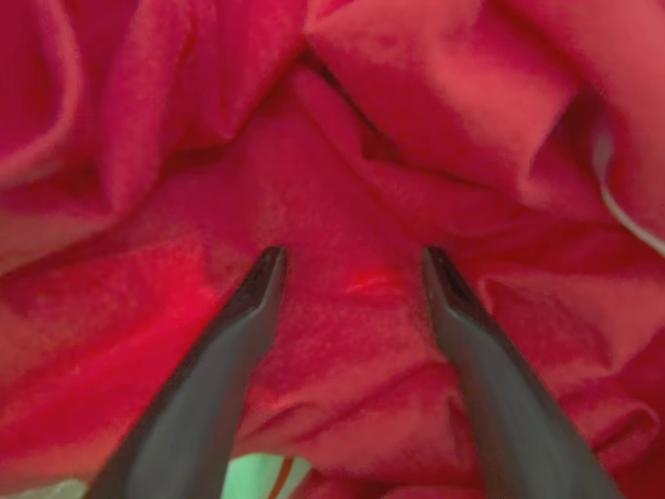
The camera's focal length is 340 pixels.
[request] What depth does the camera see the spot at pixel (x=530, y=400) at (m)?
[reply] 0.061m.
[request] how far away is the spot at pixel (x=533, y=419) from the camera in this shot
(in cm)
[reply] About 5.8cm from the camera.
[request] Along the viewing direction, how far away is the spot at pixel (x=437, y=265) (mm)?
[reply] The camera is 92mm from the spot at pixel (x=437, y=265).
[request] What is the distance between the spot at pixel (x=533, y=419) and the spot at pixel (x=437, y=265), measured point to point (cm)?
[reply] Roughly 4.3cm in a straight line.
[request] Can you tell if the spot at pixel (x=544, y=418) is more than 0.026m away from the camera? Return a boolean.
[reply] true
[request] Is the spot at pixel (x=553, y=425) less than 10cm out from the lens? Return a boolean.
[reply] true
